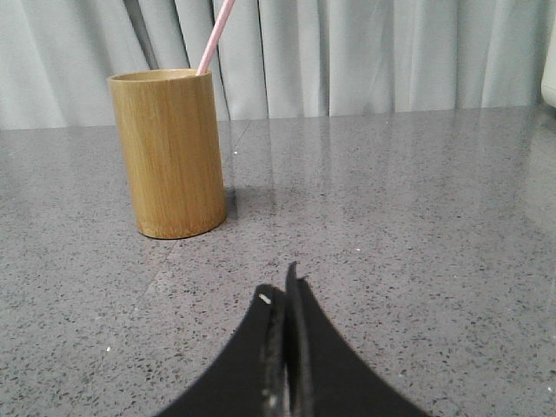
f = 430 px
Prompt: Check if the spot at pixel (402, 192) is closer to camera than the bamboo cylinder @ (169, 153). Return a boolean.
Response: false

